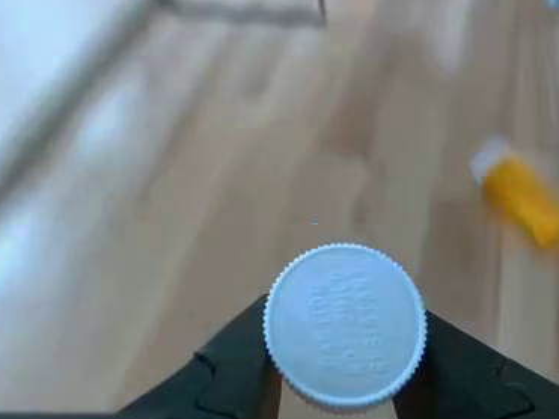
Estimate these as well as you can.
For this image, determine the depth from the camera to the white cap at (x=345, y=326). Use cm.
7.6cm
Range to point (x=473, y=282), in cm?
26.3cm
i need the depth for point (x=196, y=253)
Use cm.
30.2cm
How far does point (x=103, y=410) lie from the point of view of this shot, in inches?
9.9in
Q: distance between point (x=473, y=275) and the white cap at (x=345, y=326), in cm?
21.4cm
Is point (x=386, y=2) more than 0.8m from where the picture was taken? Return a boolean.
false
